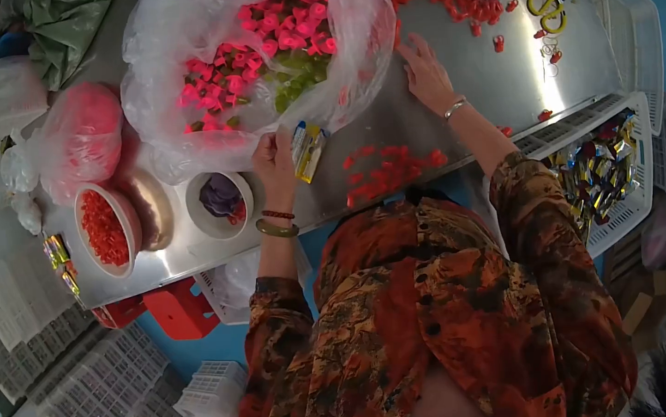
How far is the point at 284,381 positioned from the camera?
257 mm

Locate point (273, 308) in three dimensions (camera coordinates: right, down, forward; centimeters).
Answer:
(-8.9, 15.1, 40.2)

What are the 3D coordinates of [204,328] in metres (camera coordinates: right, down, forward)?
(-0.580, 0.556, 1.127)

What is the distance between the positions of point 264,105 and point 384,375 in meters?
0.53

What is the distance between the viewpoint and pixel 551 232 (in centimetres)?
25.9

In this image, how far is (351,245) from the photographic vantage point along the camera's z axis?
47.1 centimetres

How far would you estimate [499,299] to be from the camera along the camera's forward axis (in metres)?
0.22

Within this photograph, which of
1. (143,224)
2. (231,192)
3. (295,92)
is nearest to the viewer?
(295,92)

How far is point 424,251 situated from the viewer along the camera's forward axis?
37.9 cm

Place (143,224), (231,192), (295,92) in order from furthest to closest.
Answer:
(143,224), (231,192), (295,92)

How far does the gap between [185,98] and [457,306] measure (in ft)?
2.13

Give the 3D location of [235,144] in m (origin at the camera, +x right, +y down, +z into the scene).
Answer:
(-0.195, -0.125, 0.535)

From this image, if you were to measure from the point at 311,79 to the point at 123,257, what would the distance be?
74.9cm

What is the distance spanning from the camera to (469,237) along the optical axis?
0.39m

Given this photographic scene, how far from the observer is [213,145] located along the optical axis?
52.3 cm

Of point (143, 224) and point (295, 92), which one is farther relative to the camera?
point (143, 224)

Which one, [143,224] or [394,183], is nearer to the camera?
[394,183]

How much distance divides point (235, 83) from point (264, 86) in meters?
0.06

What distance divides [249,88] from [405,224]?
422 millimetres

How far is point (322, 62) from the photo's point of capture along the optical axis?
50.9cm

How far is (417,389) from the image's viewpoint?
0.18 metres

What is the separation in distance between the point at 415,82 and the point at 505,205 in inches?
9.83
